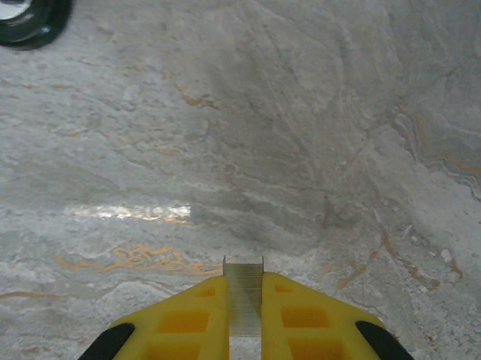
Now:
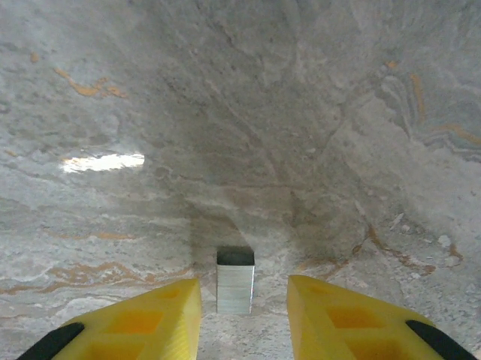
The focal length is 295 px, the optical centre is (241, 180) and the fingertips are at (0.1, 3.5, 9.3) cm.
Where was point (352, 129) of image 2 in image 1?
[374, 149]
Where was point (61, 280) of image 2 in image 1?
[119, 260]
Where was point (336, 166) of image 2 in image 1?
[360, 178]
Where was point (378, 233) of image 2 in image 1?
[391, 241]
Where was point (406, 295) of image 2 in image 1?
[415, 311]
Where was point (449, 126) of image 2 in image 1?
[443, 154]
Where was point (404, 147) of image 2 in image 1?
[411, 167]
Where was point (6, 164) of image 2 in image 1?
[116, 150]
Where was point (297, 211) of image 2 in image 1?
[327, 213]
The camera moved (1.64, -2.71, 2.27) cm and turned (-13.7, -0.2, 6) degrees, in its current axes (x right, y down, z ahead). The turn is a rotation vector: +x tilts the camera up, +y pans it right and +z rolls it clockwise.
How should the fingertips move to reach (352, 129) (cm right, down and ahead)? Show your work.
In image 1: (374, 149)
Lens distortion: small
With the camera's turn undone = (374, 149) rotated by (13.7, 0.2, -6) degrees = (376, 59)
Shift in y = 59 − 129 = -70 px
Pixels from centre = 59 − 180 = -121 px
Depth = (focal length × move down − pixels from centre × move ahead) / shift = (295 × (-2.71) − (-121) × 2.27) / (-70) = (-799.45 − (-274.67)) / (-70) = -524.78 / (-70) = 7.5 cm
Right of the camera = (x − centre x) × depth / focal length = (352 − 241) × 7.5 / 295 = 2.8 cm
Down from the camera = (y − centre y) × depth / focal length = (129 − 180) × 7.5 / 295 = -1.3 cm
From the fingertips = (right, down, depth) − fingertips = (2.8, -1.3, 7.5) − (0.1, 3.5, 9.3) = (2.7, -4.8, -1.8) cm
Is that point where the fingertips would close? no
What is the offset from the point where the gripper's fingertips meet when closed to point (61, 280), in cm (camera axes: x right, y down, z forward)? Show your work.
In image 1: (119, 260)
Lens distortion: small
With the camera's turn undone = (119, 260) rotated by (13.7, 0.2, -6) degrees = (130, 199)
Shift in y = 199 − 280 = -81 px
Pixels from centre = 199 − 180 = 19 px
Depth = (focal length × move down − pixels from centre × move ahead) / shift = (295 × (-2.71) − 19 × 2.27) / (-81) = (-799.45 − 43.13) / (-81) = -842.58 / (-81) = 10.4 cm
Right of the camera ≈ -6.5 cm
Down from the camera ≈ 3.6 cm
From the fingertips = (right, down, depth) − fingertips = (-6.5, 3.6, 10.4) − (0.1, 3.5, 9.3) = (-6.6, 0.1, 1.1) cm
Is that point where the fingertips would close? no
